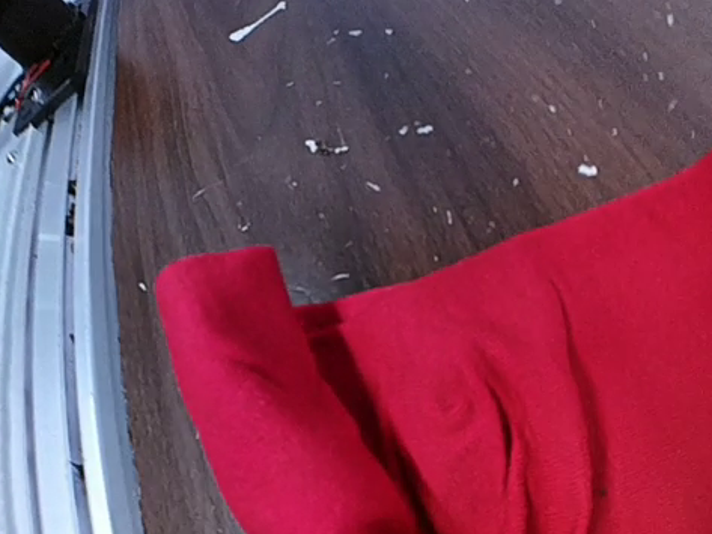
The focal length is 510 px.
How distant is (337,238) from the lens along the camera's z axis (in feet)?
0.473

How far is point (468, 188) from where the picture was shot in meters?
0.133

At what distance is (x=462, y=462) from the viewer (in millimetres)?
90

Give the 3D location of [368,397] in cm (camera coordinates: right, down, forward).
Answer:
(0.3, 2.7, 10.5)

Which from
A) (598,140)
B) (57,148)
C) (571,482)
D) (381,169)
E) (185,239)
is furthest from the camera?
(57,148)

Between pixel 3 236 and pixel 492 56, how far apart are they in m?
0.263

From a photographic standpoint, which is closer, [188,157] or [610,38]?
[610,38]

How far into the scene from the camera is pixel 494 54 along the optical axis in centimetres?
15.2

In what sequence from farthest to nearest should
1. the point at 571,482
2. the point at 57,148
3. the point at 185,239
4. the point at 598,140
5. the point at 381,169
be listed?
the point at 57,148 > the point at 185,239 > the point at 381,169 > the point at 598,140 > the point at 571,482

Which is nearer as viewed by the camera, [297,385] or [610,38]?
[297,385]

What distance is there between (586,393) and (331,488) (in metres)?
0.051

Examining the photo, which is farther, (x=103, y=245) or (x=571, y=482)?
(x=103, y=245)

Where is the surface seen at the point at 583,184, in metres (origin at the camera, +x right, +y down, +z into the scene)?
(0.058, -0.021, 0.120)

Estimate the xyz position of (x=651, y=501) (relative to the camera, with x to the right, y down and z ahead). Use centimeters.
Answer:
(5.5, 4.2, 7.6)

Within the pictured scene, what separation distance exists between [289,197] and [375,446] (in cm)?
8.7

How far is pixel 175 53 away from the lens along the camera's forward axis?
0.247m

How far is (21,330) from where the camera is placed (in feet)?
0.639

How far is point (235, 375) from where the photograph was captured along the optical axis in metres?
0.092

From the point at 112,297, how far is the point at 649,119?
0.187 metres

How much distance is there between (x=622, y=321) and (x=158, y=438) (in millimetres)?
128

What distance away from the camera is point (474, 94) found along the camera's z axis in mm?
148

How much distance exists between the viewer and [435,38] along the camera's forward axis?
16.7cm

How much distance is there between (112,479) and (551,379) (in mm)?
133
